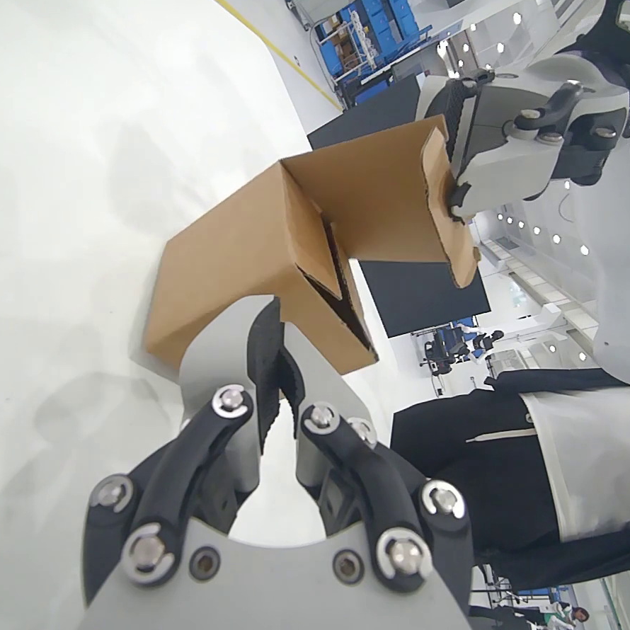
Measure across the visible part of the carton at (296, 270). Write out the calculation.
Physical span ≈ 15.3 cm
Edge pixels: (148, 313), (464, 223)
Span in the image = √((464 − 148)² + (313 − 223)²) = 329 px
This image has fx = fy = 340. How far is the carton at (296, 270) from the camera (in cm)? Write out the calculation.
Distance from the camera = focal length × physical span / span in the image = 340 × 15.3 / 329 = 15.8 cm
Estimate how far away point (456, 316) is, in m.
1.102
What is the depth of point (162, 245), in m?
0.199
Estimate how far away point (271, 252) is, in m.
0.140
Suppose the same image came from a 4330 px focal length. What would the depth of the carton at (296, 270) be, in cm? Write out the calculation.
Distance from the camera = focal length × physical span / span in the image = 4330 × 15.3 / 329 = 201.4 cm
